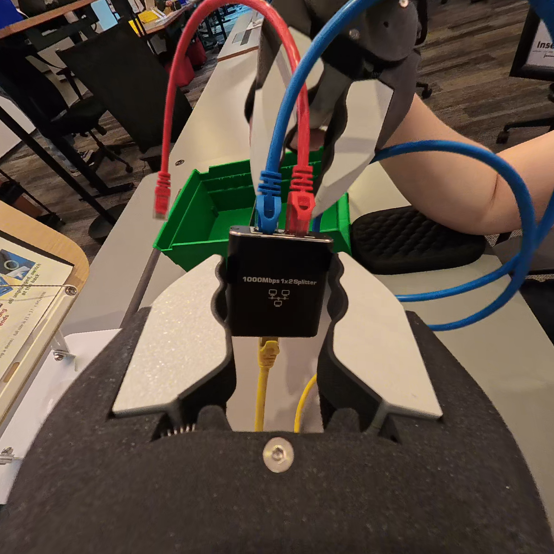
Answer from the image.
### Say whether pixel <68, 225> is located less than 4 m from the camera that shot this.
yes

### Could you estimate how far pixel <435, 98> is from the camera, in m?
roughly 1.973 m

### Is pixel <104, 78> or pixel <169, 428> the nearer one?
pixel <169, 428>

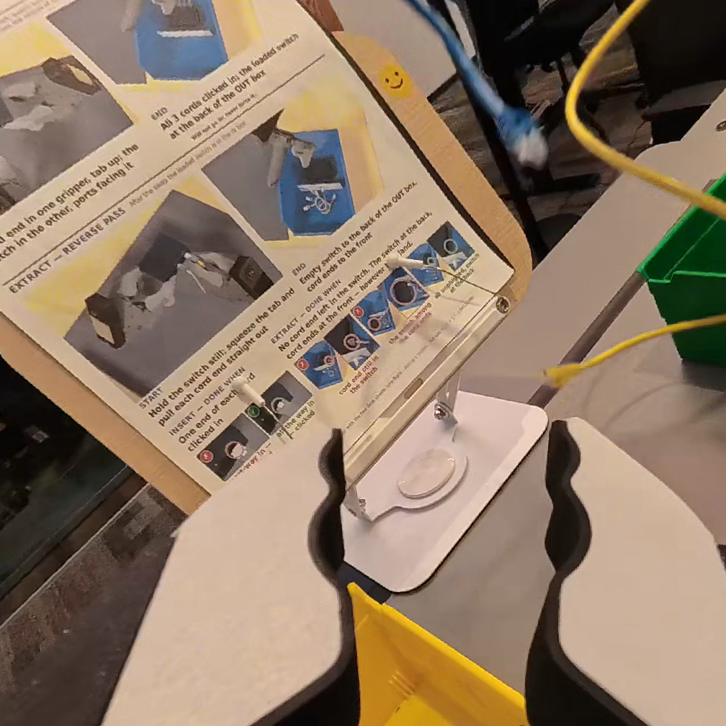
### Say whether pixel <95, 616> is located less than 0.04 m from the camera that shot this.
no

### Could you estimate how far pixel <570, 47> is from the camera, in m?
roughly 2.754 m

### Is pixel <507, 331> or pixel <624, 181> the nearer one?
pixel <507, 331>

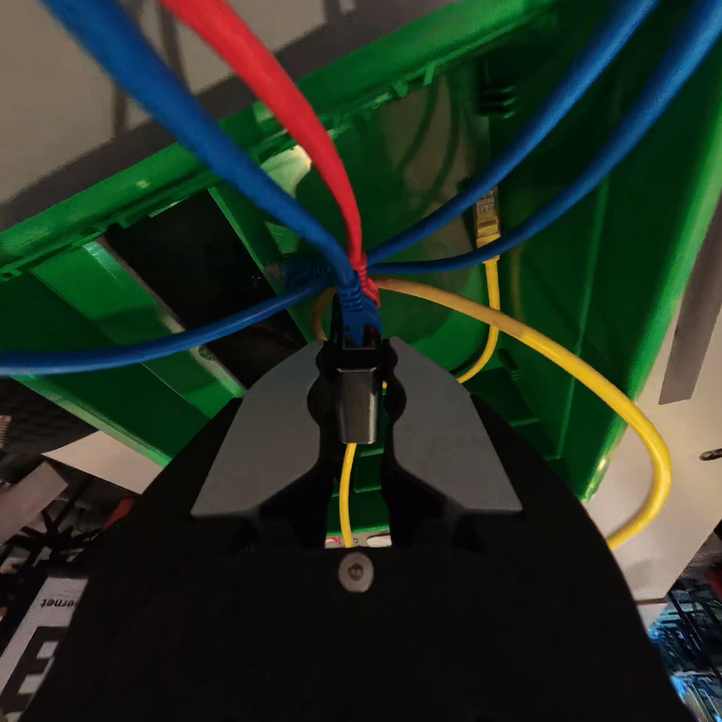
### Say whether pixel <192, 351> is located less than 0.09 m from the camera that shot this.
no

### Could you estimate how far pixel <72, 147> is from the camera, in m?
roughly 0.141 m

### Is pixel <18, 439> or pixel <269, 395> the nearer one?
pixel <269, 395>

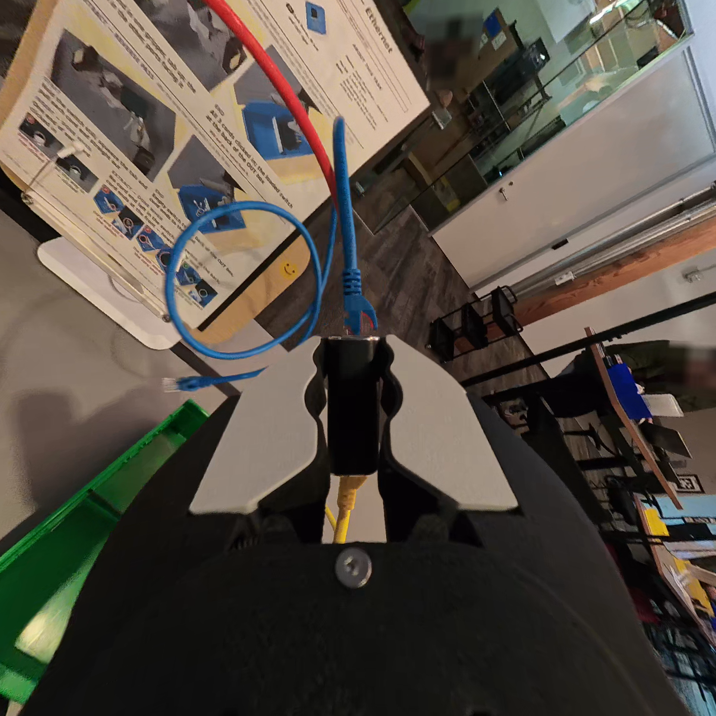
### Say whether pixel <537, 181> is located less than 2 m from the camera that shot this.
no

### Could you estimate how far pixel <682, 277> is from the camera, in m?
roughly 3.720 m

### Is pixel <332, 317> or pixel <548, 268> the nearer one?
pixel <332, 317>

